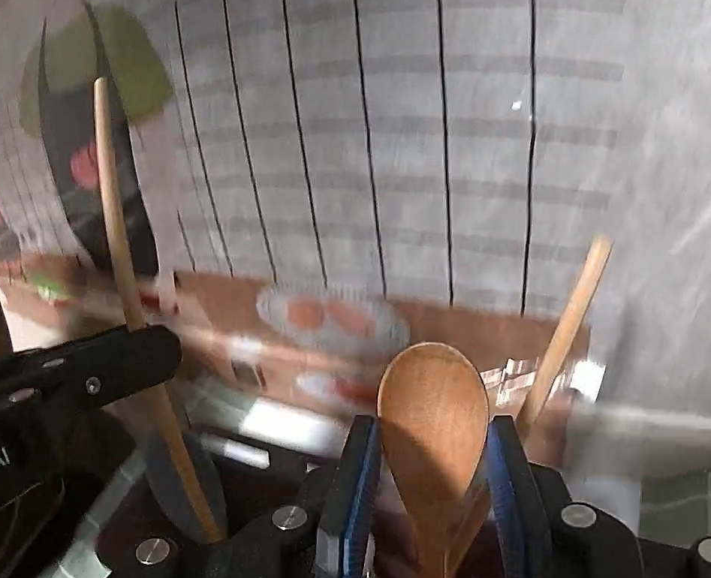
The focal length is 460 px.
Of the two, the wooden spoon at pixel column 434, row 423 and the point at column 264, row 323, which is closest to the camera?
wooden spoon at pixel column 434, row 423
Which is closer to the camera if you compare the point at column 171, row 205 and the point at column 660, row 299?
point at column 660, row 299
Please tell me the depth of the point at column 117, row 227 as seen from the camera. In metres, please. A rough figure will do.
0.14
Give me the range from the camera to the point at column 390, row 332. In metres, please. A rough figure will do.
0.29
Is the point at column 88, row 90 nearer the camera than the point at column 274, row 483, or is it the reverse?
point at column 274, row 483
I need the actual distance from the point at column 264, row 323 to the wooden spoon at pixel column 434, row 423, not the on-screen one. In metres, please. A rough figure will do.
0.24
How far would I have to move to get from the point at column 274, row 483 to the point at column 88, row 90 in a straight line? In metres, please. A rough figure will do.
0.33
